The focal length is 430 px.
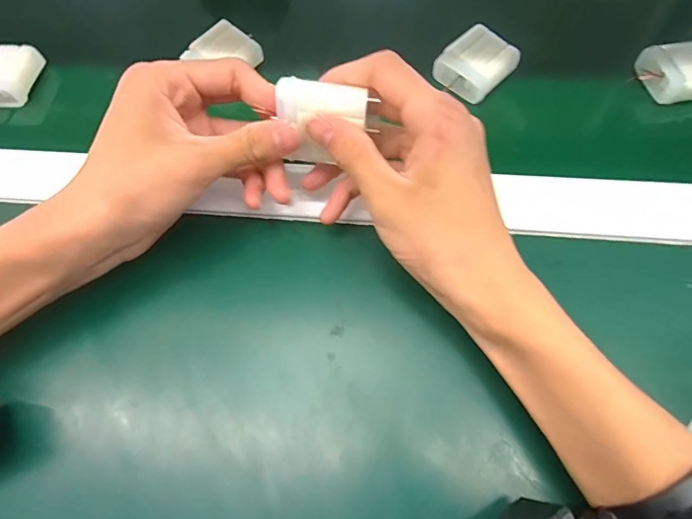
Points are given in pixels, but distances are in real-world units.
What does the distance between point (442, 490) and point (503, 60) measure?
277 mm

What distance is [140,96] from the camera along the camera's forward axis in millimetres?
214

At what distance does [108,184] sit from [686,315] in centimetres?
30.4

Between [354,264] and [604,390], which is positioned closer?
[604,390]

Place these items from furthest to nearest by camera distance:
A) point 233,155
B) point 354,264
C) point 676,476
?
point 354,264, point 233,155, point 676,476

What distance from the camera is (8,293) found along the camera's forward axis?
0.689 feet

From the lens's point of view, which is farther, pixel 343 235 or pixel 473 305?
pixel 343 235

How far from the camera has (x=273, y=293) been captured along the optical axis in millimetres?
260

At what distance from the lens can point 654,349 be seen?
21.9 centimetres

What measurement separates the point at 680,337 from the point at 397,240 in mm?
159

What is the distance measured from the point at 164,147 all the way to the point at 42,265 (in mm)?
82

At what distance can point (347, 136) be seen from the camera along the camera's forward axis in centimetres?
21.5

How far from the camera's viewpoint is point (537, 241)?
25.2cm

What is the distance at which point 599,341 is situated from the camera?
0.23 meters

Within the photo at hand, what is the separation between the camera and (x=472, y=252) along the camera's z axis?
18.8cm

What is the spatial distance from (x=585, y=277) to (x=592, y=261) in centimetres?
1.1

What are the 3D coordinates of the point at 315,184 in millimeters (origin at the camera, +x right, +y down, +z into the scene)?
(-18, -45, 255)

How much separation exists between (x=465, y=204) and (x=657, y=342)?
13.4 cm

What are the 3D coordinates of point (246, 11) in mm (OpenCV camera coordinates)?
(-224, -560, 978)

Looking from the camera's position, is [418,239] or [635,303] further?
[635,303]

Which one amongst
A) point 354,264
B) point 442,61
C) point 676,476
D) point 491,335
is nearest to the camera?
point 676,476

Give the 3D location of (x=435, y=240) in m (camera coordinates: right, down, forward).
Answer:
(0.041, -0.009, 0.193)

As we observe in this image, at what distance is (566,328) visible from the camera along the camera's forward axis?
0.591 feet
